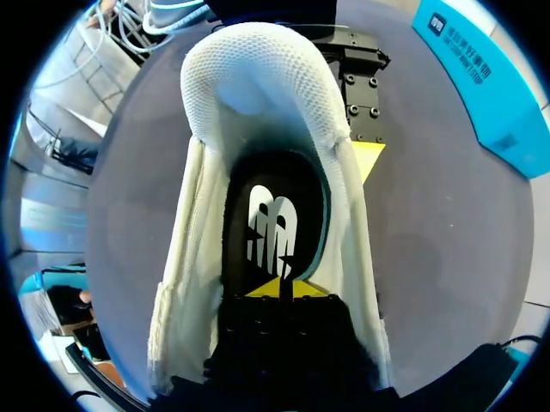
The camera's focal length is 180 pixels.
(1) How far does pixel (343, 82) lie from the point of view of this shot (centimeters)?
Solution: 8.2 cm
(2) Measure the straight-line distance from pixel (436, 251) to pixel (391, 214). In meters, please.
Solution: 0.066 m
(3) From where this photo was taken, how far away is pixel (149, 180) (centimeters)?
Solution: 16.1 cm
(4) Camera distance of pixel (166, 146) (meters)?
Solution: 0.164 m
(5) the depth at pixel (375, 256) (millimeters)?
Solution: 131 mm
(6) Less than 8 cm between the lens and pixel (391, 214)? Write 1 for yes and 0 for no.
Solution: 0
